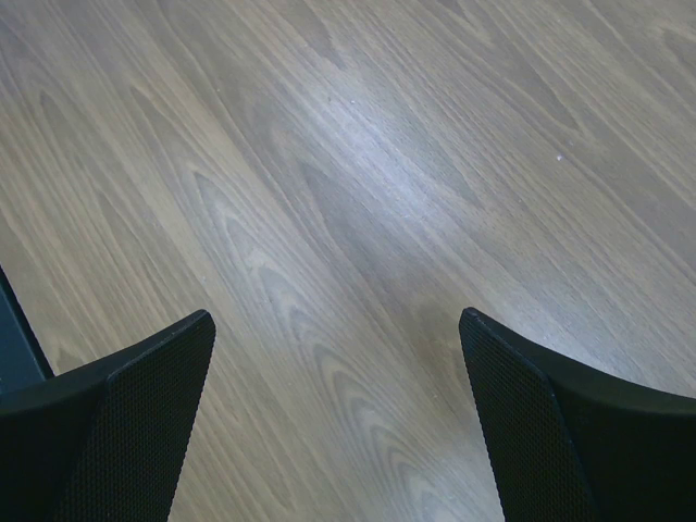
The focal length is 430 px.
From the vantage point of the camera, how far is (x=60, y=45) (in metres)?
0.36

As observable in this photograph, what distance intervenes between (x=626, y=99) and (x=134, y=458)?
296mm

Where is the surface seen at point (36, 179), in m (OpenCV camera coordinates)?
(-0.262, -0.069, 0.351)

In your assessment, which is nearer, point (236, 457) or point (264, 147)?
point (236, 457)

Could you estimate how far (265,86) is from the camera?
30.7 centimetres

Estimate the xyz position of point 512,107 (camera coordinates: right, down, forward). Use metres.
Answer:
(0.100, -0.097, 0.264)

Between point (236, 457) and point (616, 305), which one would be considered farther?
point (236, 457)

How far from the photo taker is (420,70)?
0.921 feet

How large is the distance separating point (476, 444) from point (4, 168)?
42.9 cm

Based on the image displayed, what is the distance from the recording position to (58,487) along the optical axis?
72 millimetres

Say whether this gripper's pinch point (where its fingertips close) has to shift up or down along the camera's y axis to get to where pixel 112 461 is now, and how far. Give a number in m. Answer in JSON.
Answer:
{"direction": "down", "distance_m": 0.021}

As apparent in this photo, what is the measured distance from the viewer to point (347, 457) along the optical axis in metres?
0.26

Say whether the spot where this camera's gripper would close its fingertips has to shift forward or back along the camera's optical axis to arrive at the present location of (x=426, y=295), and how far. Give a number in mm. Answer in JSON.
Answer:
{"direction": "forward", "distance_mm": 114}

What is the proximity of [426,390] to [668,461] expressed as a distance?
0.693ft

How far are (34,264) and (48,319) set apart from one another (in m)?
0.05

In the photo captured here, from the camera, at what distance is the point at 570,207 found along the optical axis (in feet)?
0.82

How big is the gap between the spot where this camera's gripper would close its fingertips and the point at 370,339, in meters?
0.12

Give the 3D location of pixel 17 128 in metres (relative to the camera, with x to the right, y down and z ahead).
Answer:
(-0.286, -0.115, 0.362)

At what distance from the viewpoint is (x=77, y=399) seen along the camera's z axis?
0.254ft

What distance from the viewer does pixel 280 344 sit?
283 mm

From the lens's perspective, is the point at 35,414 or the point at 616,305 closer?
the point at 35,414

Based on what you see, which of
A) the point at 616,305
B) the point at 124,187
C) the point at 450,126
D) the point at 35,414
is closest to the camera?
the point at 35,414

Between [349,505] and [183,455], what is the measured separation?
0.568ft

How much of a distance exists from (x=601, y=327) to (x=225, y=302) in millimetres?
235

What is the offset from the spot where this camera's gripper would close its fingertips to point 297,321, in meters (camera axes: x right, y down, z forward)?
(-0.029, 0.019, 0.133)

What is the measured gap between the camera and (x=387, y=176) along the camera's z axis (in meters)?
0.28

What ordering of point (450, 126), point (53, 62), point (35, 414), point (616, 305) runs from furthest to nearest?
point (53, 62) > point (450, 126) > point (616, 305) > point (35, 414)
